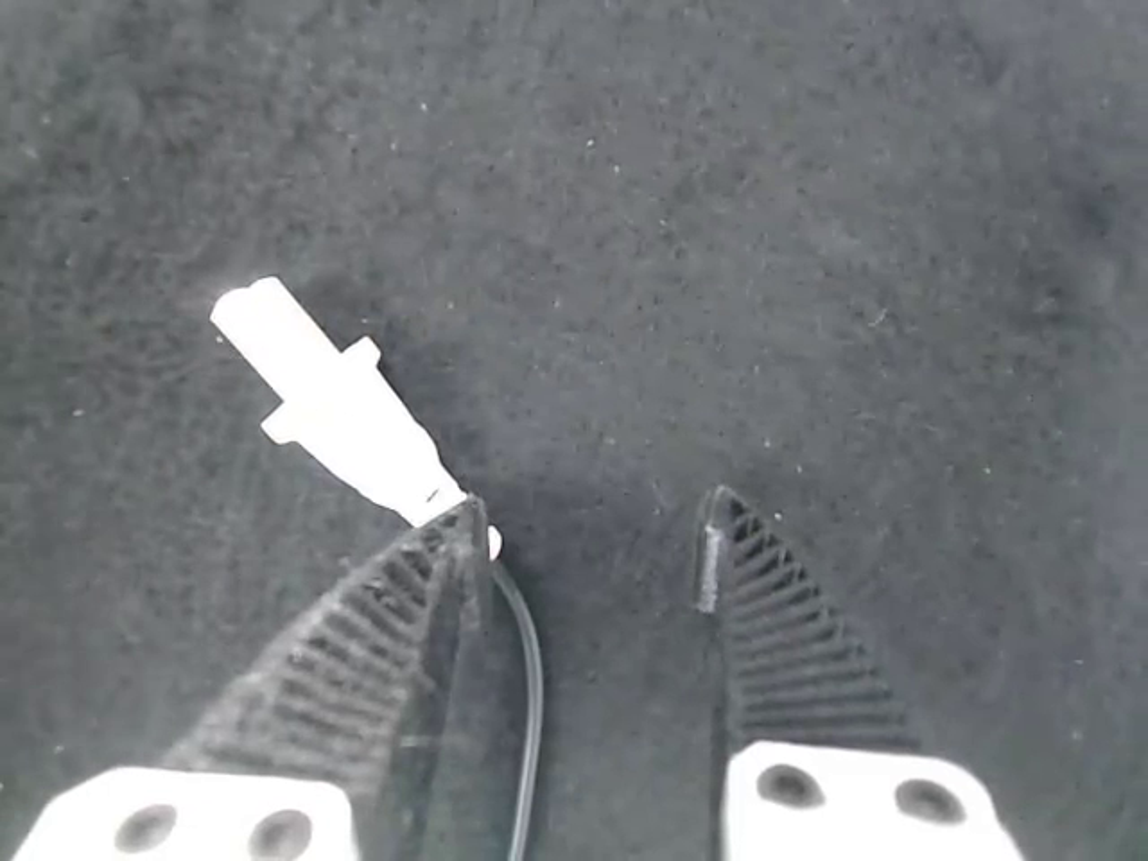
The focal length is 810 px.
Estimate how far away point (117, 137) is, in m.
0.124
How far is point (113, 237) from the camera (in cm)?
12.4
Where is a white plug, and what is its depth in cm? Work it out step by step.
Location: (341, 411)
Opposite edges: (257, 281), (393, 509)
Size in pixels = √((393 - 257)² + (509 - 281)²) = 265 px
Real size ≈ 4.1 cm
Distance = focal length × real size / size in pixels = 810 × 4.1 / 265 = 12.5 cm
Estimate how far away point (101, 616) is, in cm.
12.6
